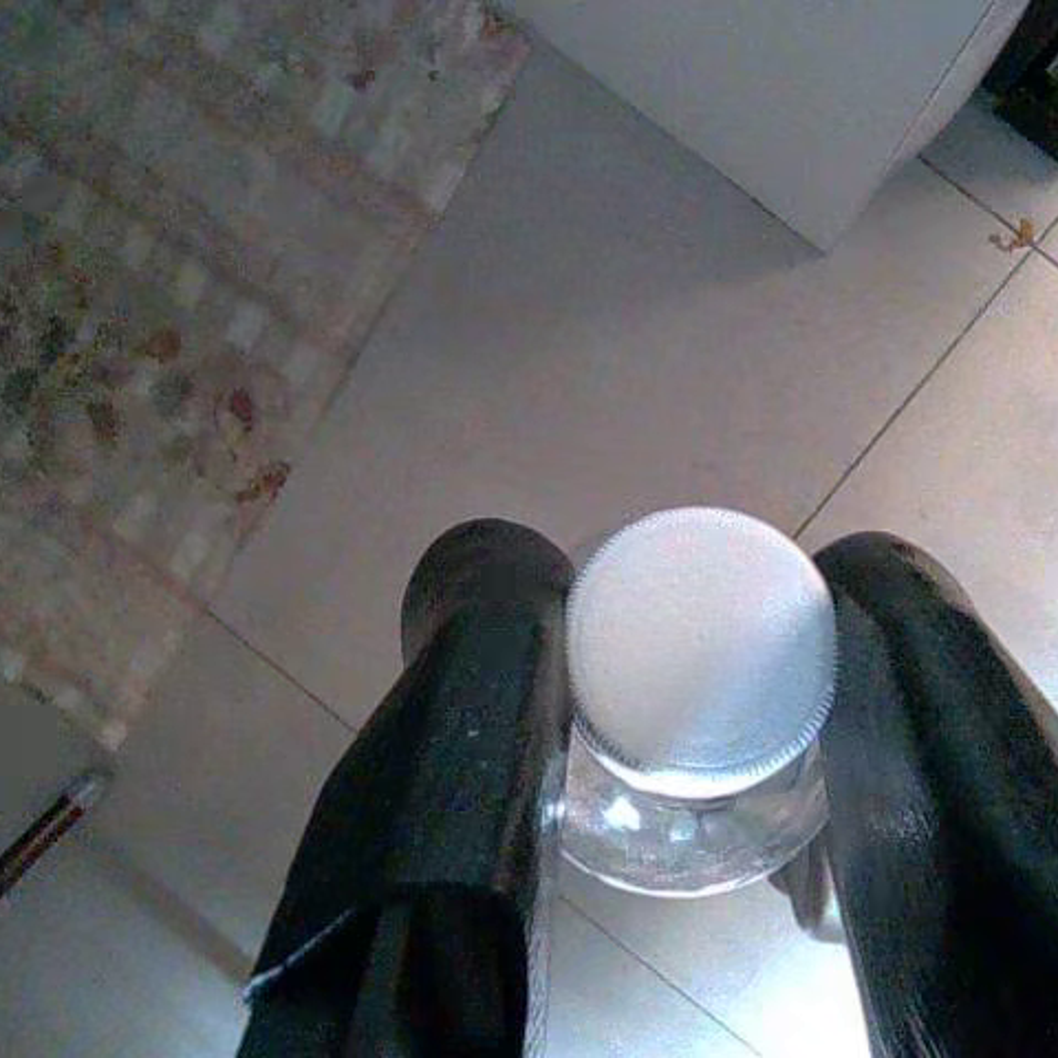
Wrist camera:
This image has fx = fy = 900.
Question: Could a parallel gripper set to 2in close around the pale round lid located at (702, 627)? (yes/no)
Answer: yes

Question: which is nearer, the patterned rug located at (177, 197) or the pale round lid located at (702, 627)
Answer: the pale round lid

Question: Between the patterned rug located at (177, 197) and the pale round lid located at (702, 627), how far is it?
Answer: roughly 75.9cm

